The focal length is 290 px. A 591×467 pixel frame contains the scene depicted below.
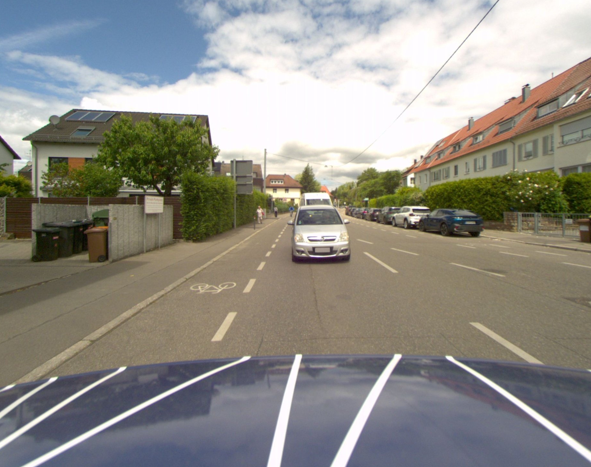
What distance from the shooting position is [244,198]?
21.8 meters

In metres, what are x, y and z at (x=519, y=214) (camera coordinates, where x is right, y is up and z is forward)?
(12.03, 1.07, 15.58)

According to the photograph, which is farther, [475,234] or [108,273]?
[475,234]

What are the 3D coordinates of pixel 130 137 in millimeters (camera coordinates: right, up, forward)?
(-7176, 4218, 12548)

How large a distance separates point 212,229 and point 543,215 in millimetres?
16186

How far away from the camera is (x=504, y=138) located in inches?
1064

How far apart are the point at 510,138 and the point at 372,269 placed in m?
27.1

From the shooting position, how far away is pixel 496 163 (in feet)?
94.9

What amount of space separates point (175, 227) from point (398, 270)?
376 inches

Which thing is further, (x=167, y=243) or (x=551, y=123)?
(x=551, y=123)

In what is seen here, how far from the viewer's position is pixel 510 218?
52.4 ft

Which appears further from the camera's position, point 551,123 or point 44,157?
point 44,157

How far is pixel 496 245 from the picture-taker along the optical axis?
12819mm

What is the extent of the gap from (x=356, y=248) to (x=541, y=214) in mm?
12215

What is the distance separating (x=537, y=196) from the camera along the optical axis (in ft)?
51.7

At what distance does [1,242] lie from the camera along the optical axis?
12.7m

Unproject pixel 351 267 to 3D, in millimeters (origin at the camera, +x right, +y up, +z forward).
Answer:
(1538, -906, 8147)

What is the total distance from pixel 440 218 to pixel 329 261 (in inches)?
399

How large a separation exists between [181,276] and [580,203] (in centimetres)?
2017

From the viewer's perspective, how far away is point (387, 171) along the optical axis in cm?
4949

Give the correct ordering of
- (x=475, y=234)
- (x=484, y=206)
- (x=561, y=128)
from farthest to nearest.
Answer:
(x=561, y=128) → (x=484, y=206) → (x=475, y=234)

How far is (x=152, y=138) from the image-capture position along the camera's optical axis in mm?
12044

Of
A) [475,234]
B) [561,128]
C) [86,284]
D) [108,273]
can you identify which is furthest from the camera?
[561,128]
